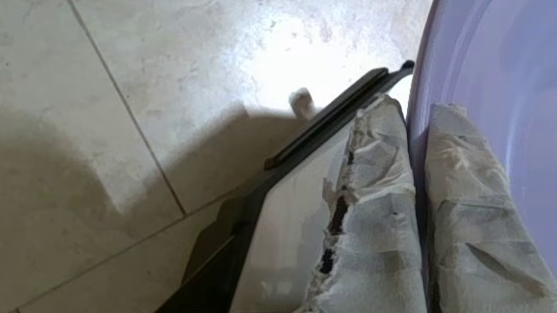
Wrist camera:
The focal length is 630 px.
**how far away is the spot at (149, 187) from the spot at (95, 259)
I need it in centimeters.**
Looks like 8.9 centimeters.

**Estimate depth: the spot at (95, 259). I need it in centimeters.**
The camera is 65.7 centimeters from the spot at (95, 259).

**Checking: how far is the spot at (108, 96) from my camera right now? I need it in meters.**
The spot at (108, 96) sits about 0.651 meters away.

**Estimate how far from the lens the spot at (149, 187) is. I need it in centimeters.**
Looks like 66.8 centimeters.

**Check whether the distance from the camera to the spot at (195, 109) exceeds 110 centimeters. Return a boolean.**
false

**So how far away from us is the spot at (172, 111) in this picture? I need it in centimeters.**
67.0 centimeters, roughly.

